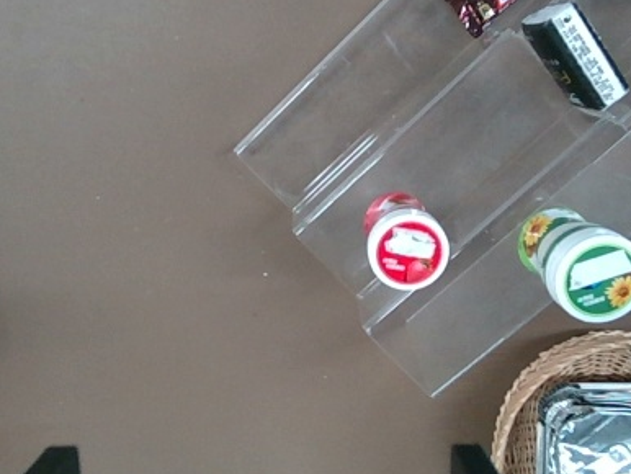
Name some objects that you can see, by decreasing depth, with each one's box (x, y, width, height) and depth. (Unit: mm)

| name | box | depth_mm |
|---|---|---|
| small black box | [521, 3, 107, 108] | 417 |
| white round object | [366, 208, 84, 83] | 385 |

